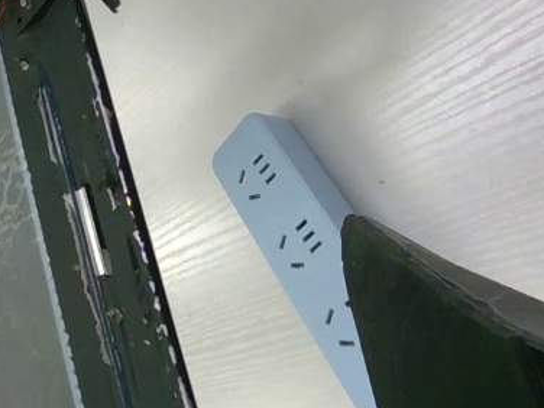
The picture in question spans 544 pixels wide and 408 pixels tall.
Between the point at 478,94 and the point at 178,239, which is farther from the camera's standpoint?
the point at 178,239

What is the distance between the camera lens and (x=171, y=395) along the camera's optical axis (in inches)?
16.06

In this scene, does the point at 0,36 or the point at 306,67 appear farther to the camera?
the point at 0,36

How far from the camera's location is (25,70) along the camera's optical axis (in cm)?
50.6

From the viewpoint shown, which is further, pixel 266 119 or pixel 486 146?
pixel 266 119

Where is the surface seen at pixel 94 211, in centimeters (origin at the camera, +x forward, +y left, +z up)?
(45.9, 13.4, -0.6)

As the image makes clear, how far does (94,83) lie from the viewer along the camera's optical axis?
0.451 meters

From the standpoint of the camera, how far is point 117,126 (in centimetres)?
43.8

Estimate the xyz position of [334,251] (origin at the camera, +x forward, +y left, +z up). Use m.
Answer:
(0.295, -0.027, -0.021)

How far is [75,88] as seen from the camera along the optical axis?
0.465m

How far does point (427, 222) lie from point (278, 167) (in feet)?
0.238

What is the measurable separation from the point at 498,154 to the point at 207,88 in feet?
0.571

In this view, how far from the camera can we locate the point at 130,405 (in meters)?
0.434

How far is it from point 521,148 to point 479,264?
5.1 cm

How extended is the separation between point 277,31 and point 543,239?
0.552ft

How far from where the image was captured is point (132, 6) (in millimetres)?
423

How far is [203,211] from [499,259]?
0.173 meters

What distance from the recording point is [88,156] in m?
0.459

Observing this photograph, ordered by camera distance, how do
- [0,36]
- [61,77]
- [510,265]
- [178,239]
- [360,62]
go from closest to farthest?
[510,265] < [360,62] < [178,239] < [61,77] < [0,36]

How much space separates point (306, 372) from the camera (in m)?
0.342

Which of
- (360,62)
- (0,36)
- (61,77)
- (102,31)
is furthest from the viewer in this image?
(0,36)

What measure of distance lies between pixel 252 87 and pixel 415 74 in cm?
9.7

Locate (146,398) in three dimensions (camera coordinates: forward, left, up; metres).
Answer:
(0.423, 0.085, -0.131)
